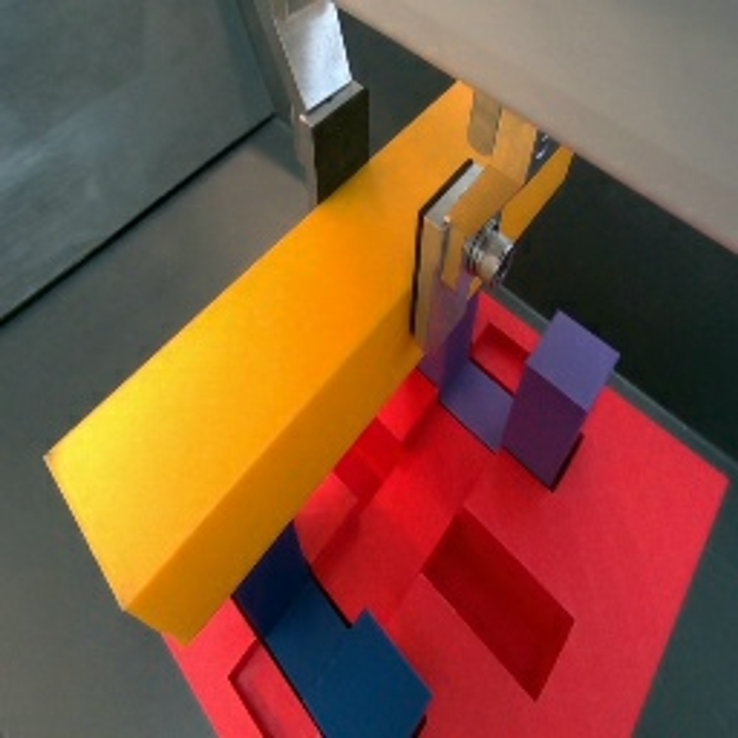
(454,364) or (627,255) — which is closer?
(454,364)

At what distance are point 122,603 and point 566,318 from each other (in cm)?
19.1

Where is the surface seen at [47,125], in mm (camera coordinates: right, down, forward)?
(-268, -156, 381)

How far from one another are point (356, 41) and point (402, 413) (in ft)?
0.884

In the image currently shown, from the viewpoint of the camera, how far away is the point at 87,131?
0.395 m

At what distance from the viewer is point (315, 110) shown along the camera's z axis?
12.6cm

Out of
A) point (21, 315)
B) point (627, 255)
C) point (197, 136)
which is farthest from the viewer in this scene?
point (197, 136)

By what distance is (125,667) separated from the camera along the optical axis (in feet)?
0.817

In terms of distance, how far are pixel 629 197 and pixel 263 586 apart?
26.3 cm

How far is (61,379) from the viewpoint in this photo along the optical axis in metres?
0.339

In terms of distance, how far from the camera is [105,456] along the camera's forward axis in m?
0.099

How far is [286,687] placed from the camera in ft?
0.663

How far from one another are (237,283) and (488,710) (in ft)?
0.539

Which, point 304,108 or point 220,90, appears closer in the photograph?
point 304,108

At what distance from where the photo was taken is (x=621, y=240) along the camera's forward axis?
11.12 inches

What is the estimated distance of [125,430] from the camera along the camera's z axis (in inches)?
4.02

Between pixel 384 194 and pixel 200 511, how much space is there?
88 millimetres

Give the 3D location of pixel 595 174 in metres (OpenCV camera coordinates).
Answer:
(0.146, -0.091, 0.278)

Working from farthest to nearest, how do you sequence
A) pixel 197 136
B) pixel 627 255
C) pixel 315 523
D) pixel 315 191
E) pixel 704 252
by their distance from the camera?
pixel 197 136 > pixel 627 255 > pixel 704 252 > pixel 315 523 > pixel 315 191

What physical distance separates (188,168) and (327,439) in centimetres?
38.3

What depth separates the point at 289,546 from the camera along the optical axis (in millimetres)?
187

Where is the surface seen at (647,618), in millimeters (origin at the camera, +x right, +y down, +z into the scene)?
(128, 84, 199)

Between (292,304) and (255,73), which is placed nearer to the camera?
(292,304)
